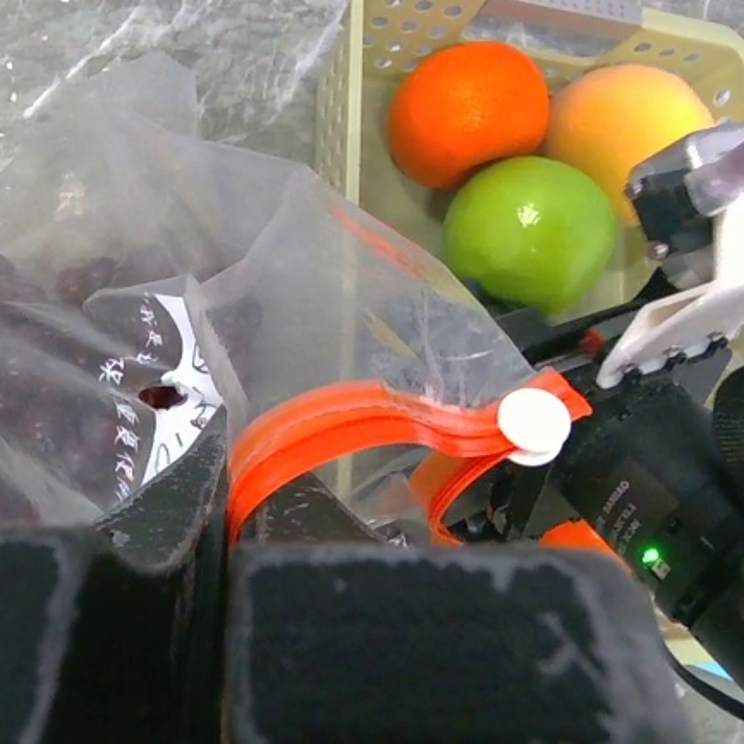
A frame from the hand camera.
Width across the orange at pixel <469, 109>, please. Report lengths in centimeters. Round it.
5 centimeters

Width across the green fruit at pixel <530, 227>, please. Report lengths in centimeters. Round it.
8 centimeters

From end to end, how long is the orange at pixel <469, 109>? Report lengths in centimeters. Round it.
Somewhere around 8 centimeters.

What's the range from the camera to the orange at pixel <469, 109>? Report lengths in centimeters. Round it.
Around 31 centimeters.

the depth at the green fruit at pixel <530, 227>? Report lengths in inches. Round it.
Close to 12 inches.

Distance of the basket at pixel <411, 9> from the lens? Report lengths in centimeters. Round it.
Approximately 30 centimeters.

